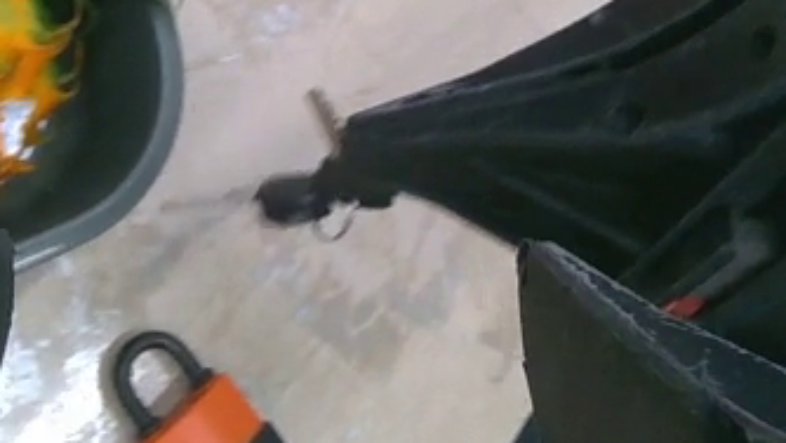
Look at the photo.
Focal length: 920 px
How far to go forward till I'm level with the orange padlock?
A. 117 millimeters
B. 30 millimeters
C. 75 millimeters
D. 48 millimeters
D.

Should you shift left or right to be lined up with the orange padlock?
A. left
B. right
A.

